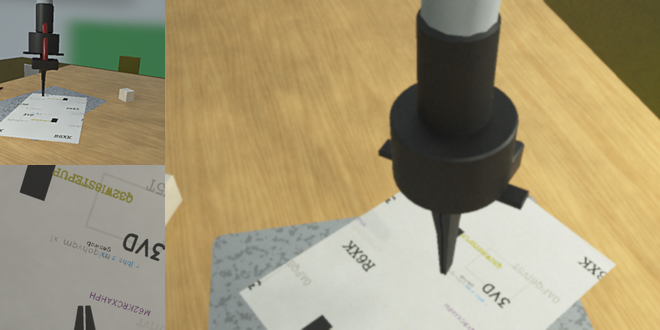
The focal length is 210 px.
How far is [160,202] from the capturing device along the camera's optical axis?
136 mm

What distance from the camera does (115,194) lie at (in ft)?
0.44

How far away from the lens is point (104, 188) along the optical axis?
0.13 metres

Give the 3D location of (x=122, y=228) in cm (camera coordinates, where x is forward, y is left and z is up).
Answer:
(13.7, -2.7, 1.3)

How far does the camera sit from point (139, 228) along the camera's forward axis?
5.41 inches

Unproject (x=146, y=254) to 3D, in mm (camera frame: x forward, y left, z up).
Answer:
(140, -43, -4)

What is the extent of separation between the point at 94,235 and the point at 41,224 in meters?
0.04

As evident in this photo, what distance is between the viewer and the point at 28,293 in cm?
14.1

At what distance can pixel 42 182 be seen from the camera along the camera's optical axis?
132mm

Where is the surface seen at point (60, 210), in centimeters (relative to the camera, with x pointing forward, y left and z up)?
(13.5, 1.4, 2.4)

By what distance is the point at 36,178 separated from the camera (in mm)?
132

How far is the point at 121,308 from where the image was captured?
0.14m

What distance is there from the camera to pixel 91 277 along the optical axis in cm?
14.1
